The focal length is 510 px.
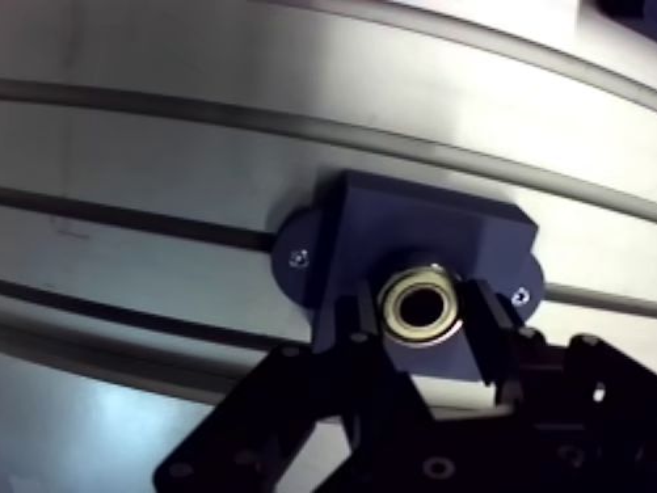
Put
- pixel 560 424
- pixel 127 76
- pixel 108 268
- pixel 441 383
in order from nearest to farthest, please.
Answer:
pixel 560 424
pixel 127 76
pixel 108 268
pixel 441 383

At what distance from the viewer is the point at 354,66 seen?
0.179m

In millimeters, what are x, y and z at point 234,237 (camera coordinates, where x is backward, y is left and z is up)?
(-210, 40, 4)

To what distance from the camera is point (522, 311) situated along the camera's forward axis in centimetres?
21.0

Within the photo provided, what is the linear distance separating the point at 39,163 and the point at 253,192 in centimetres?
9.8

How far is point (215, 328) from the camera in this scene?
0.229 meters

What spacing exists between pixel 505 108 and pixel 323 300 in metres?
0.104

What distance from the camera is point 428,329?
179 millimetres

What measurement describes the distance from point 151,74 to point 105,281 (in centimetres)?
9.6

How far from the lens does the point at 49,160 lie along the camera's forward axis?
19.1cm

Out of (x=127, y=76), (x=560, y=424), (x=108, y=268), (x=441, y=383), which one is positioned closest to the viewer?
(x=560, y=424)

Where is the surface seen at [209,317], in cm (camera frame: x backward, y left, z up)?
(-22.2, 5.4, -3.2)

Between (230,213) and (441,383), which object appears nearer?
(230,213)

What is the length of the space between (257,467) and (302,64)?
14.0 centimetres

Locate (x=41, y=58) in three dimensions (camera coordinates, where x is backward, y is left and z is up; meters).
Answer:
(-0.173, 0.119, 0.078)

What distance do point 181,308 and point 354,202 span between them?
9.7cm

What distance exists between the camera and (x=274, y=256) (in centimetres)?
20.0

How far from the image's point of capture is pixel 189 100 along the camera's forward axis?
18.7 centimetres

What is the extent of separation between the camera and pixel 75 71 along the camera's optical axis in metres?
0.177

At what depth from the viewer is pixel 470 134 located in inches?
7.44

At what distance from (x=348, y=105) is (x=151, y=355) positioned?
150 mm

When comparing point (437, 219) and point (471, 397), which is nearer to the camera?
point (437, 219)

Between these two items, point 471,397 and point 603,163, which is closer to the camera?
point 603,163
